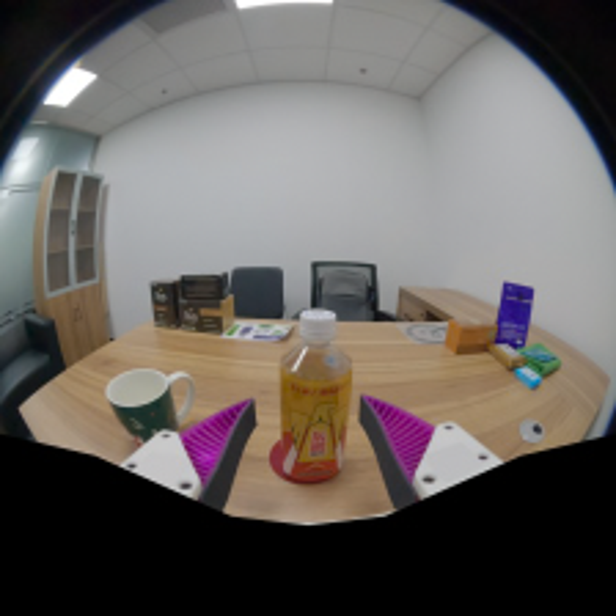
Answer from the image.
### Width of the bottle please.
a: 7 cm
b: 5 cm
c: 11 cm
b

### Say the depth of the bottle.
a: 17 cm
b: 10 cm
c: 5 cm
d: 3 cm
a

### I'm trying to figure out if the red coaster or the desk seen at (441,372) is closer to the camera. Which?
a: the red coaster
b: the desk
a

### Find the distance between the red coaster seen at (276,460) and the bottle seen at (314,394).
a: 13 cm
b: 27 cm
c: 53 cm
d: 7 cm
a

